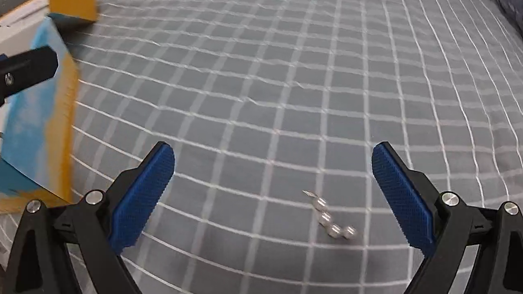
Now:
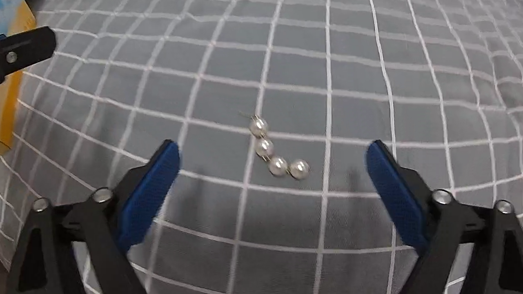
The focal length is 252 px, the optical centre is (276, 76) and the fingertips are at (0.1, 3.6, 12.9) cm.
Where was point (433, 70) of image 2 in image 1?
[443, 150]
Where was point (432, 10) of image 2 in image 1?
[447, 90]
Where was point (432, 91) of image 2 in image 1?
[441, 167]
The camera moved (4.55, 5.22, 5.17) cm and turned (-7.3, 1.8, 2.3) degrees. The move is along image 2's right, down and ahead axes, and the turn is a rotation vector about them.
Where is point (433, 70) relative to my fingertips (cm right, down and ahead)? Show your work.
Match in image 1: (443, 150)
Lens distortion: too large to triangulate
Depth by eye ~ 19.8 cm
Right of the camera ~ 14.4 cm
Down from the camera ~ -0.5 cm
From the fingertips = (right, down, depth) - fingertips = (14.4, -0.5, 19.8) - (0.1, 3.6, 12.9) = (14.3, -4.1, 6.9) cm
Would the fingertips close on that exact spot? no
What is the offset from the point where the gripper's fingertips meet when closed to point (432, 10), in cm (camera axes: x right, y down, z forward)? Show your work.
Match in image 1: (447, 90)
Lens distortion: too large to triangulate
Depth by eye ~ 25.6 cm
Right of the camera ~ 19.1 cm
Down from the camera ~ -8.1 cm
From the fingertips = (right, down, depth) - fingertips = (19.1, -8.1, 25.6) - (0.1, 3.6, 12.9) = (19.0, -11.7, 12.7) cm
Would the fingertips close on that exact spot? no
